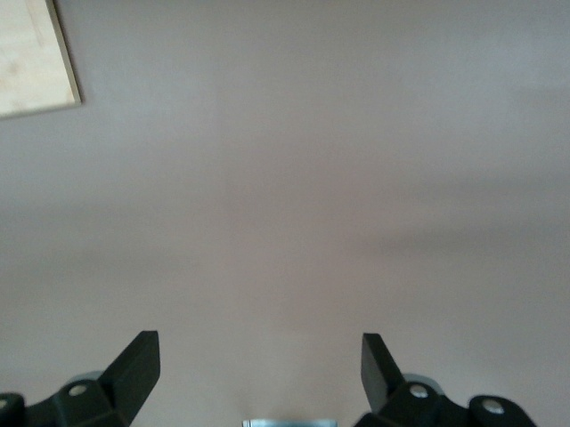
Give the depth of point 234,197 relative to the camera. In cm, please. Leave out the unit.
58.8

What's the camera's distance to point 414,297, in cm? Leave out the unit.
62.3

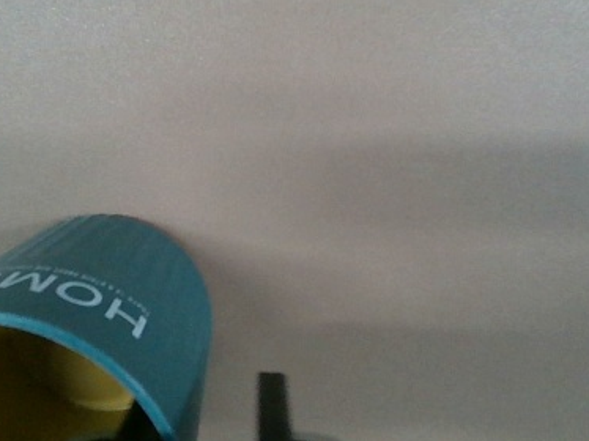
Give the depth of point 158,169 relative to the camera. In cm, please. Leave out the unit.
20.5

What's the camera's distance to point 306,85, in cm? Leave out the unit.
20.1

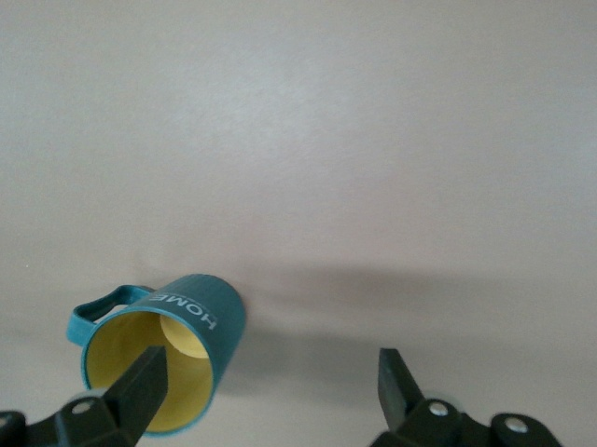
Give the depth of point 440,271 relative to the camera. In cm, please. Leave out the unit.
29.1

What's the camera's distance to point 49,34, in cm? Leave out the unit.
29.4

